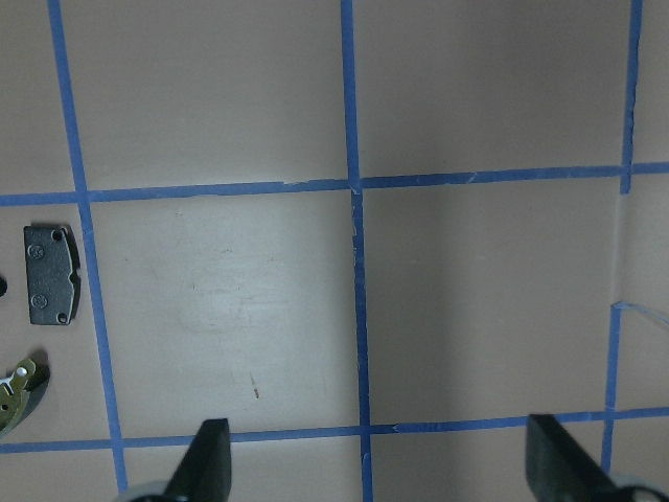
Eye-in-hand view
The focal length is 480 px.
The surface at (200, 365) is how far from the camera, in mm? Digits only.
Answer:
458
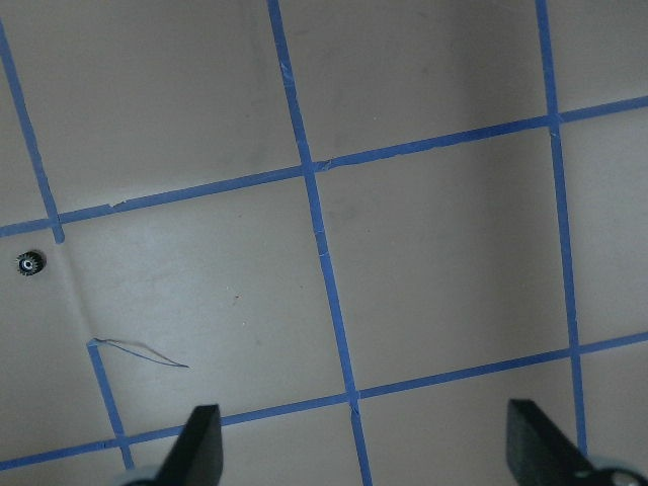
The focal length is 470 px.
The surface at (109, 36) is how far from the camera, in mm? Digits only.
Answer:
419
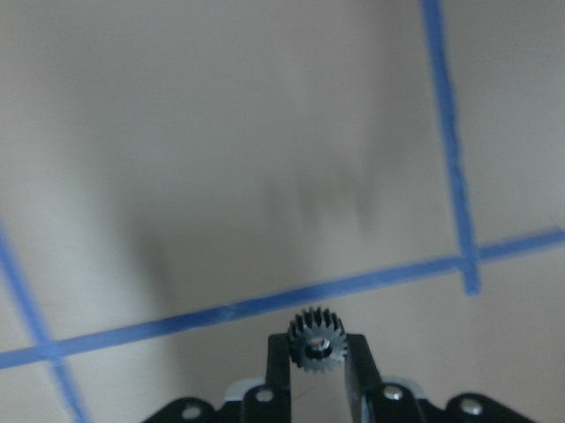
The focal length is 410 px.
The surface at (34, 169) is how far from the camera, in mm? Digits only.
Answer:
228
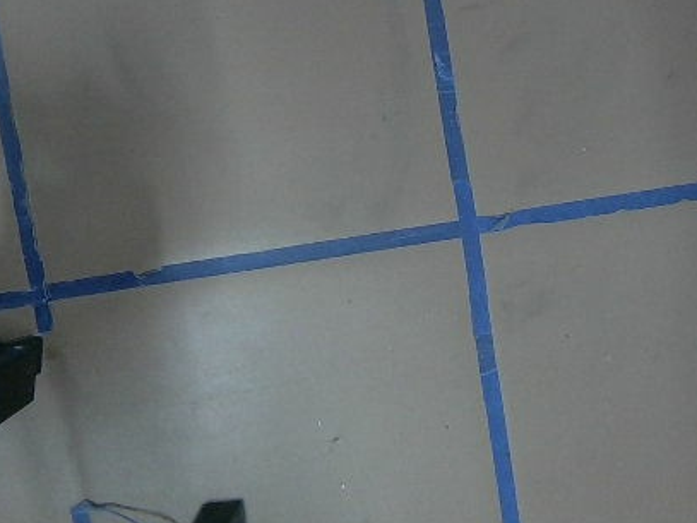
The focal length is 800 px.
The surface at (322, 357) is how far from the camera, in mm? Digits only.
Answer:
464
